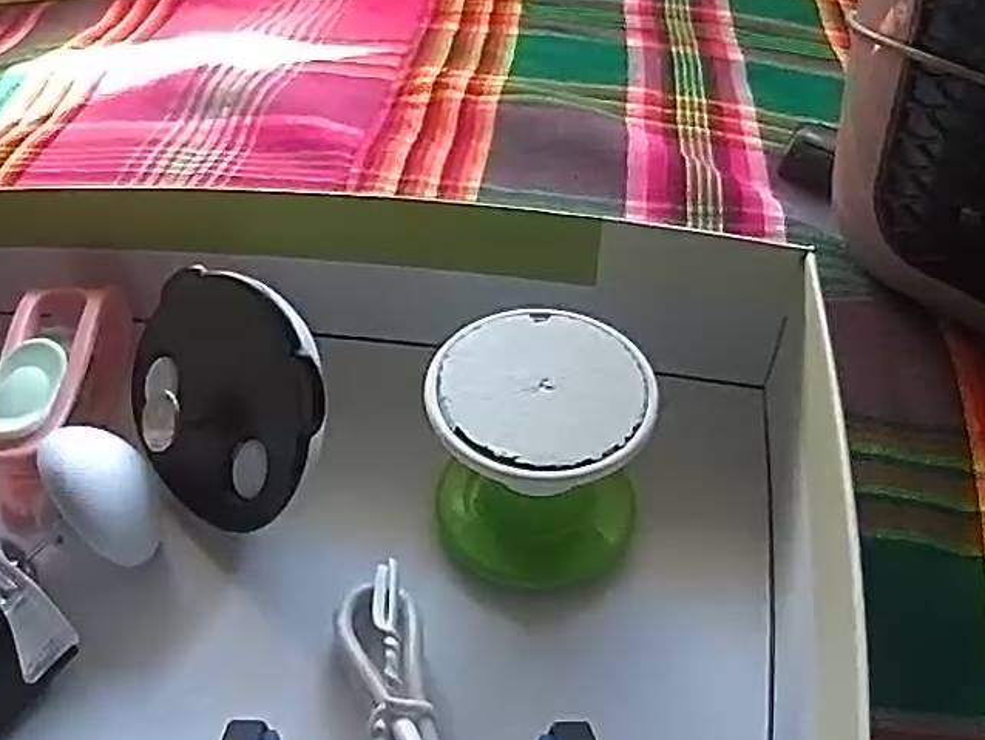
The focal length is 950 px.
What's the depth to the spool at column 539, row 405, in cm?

~13.3 cm.

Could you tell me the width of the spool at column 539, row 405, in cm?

~2.7 cm.

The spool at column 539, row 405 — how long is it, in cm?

~4.3 cm.

